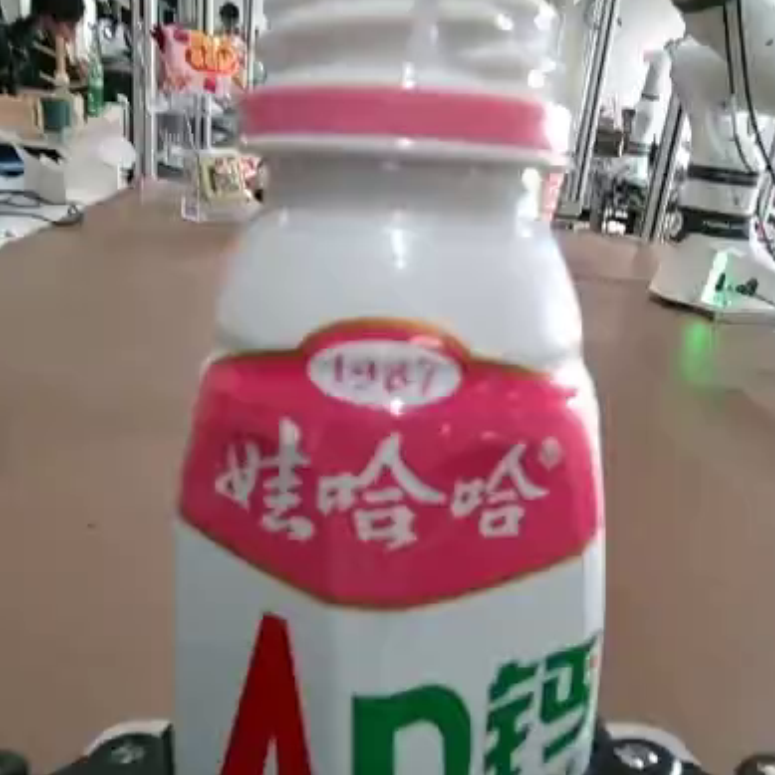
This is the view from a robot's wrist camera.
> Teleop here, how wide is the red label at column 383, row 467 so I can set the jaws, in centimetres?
2.9cm
